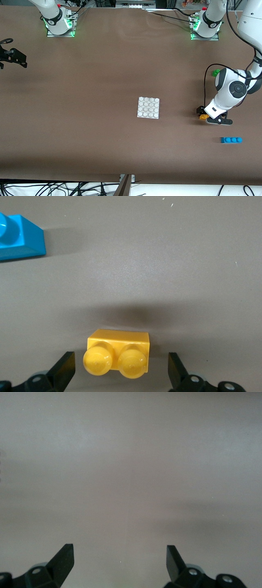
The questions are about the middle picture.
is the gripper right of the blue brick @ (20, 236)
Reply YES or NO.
YES.
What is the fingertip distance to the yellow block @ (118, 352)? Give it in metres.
0.006
